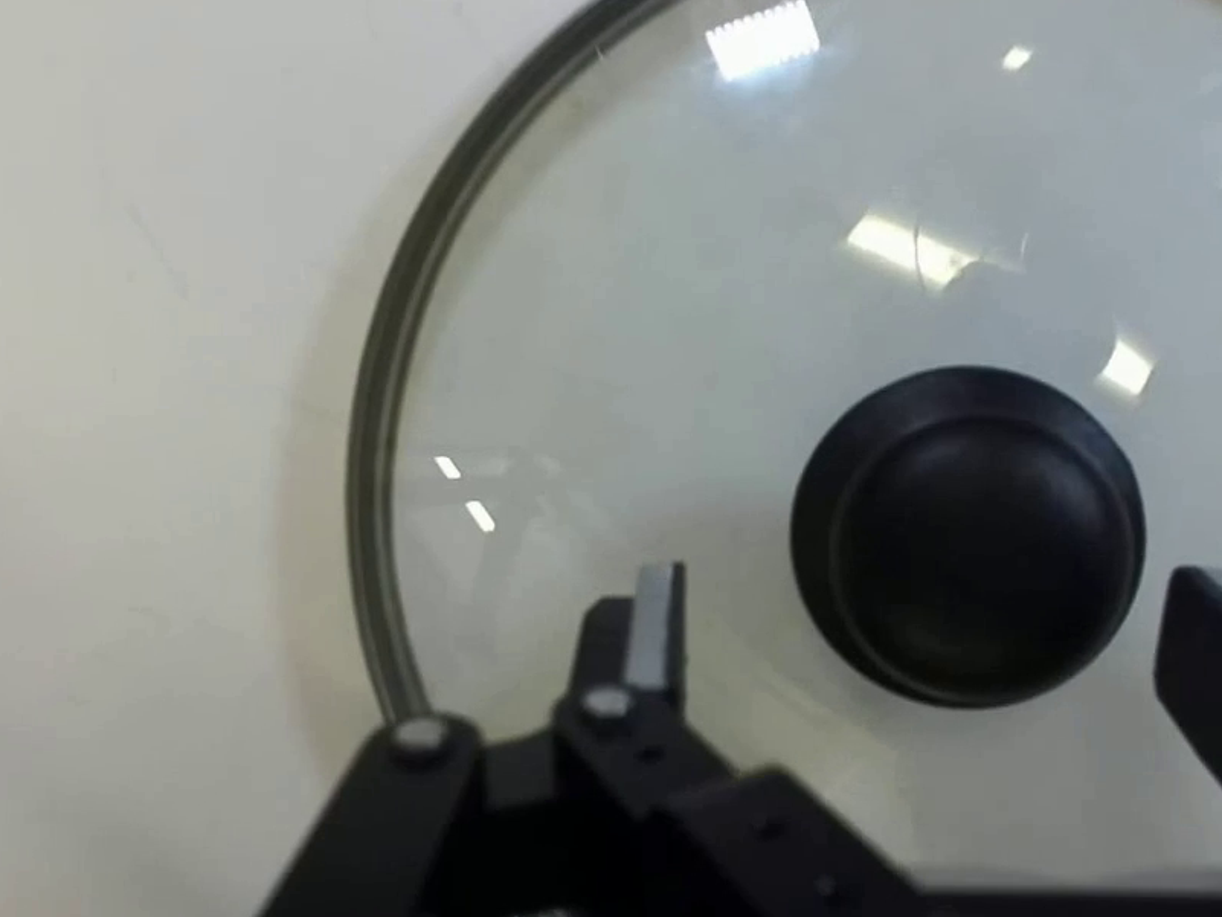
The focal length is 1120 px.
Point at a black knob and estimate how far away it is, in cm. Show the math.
Pixel: (969, 499)
Opposite edges: (967, 368), (967, 705)
Size in the image = 705 − 368 = 337 px
True size ≈ 6.0 cm
Distance = focal length × true size / size in the image = 1120 × 6.0 / 337 = 19.9 cm
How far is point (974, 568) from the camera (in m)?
0.19
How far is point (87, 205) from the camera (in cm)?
24.4
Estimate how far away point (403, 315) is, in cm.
23.6
